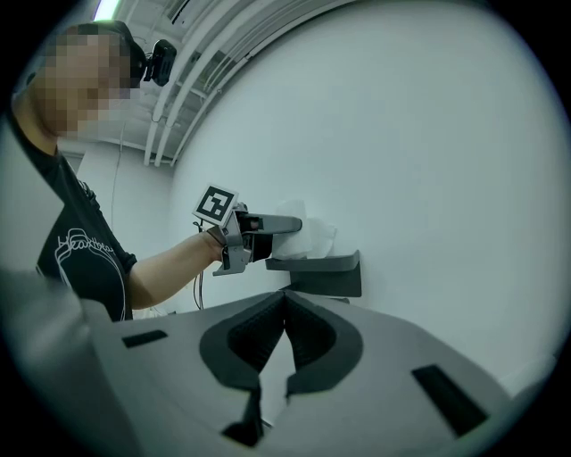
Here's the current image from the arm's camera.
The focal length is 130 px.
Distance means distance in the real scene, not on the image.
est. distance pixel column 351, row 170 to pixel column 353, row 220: 109 millimeters.
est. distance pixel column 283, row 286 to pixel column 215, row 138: 959 millimeters.
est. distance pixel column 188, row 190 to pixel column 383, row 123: 1274 millimeters.
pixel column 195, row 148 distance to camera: 1029 millimeters.
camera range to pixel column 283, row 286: 345 millimeters.
